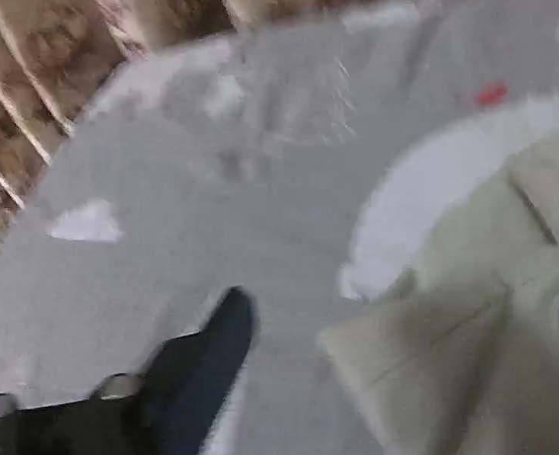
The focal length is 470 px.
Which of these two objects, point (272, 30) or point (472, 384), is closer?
point (472, 384)

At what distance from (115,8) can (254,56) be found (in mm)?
181

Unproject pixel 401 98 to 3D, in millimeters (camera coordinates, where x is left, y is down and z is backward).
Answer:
(-70, -75, -260)

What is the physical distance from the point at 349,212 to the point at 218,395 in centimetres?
13.8

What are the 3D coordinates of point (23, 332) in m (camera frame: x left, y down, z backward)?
(0.166, 0.069, -0.262)

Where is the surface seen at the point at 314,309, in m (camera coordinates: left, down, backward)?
(-0.014, 0.035, -0.196)

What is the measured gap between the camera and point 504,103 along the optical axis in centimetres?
22.6

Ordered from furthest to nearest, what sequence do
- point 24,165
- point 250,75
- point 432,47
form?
point 24,165 > point 250,75 > point 432,47

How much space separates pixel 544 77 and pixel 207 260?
21.1 centimetres

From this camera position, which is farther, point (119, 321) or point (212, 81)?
point (212, 81)

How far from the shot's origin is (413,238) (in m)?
0.198

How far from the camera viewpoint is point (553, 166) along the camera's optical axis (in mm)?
163

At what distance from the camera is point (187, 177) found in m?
0.289

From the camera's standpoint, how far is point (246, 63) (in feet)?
1.172

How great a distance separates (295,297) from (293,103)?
0.144 m

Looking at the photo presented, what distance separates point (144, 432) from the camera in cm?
7.7

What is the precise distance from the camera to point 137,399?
0.273 ft

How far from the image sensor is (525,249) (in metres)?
0.155

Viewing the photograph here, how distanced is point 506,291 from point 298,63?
0.238 meters

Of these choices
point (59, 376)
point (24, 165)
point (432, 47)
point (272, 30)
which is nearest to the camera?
point (59, 376)

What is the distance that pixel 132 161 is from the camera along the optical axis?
0.328 m

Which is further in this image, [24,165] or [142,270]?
[24,165]

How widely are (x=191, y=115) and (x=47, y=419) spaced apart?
282mm
